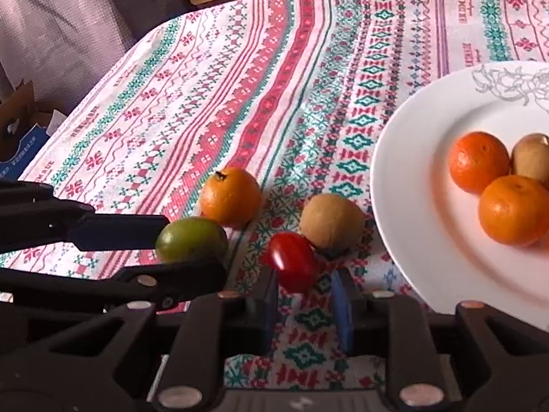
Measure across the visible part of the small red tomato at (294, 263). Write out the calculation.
Actual size: about 2.8 cm
Edge pixels: (275, 234), (310, 287)
Size in the image = sqrt((310 - 275)^2 + (287 - 234)^2) = 64 px
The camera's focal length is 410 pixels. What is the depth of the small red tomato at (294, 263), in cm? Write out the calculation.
Distance = focal length * actual size / size in the image = 410 * 2.8 / 64 = 17.9 cm
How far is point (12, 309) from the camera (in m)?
0.098
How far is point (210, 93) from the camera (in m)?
0.326
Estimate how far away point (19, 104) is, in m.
0.515
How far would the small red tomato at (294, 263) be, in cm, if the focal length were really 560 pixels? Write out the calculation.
Distance = focal length * actual size / size in the image = 560 * 2.8 / 64 = 24.5 cm
